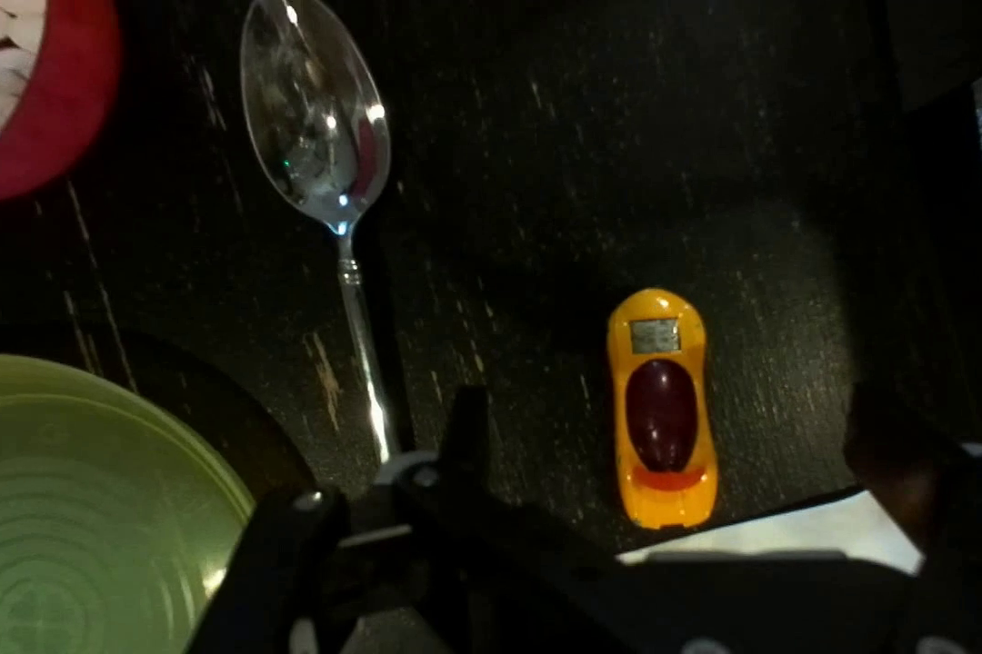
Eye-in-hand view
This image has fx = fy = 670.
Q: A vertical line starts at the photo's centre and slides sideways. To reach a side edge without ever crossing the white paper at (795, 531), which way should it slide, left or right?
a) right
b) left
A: b) left
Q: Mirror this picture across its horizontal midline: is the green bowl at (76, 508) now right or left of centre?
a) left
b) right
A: a) left
